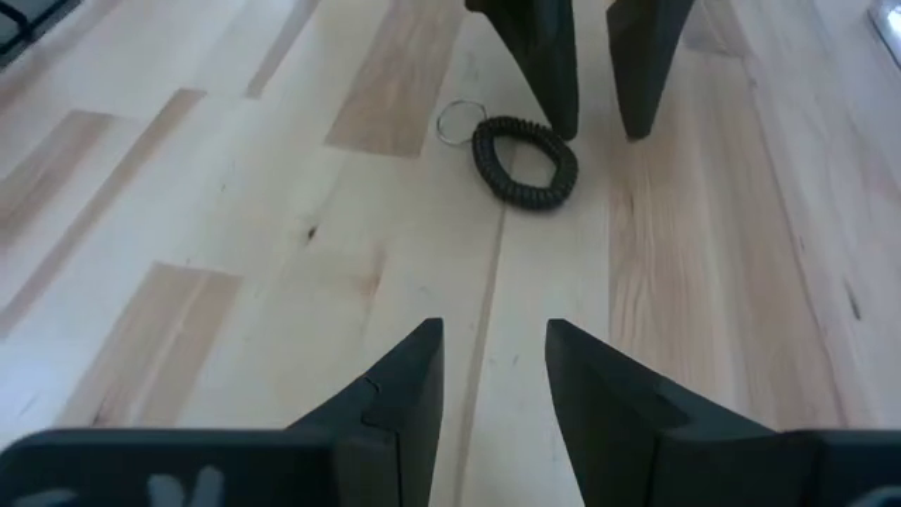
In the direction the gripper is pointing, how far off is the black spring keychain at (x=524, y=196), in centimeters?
9.2
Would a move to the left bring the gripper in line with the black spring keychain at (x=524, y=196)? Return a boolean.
False
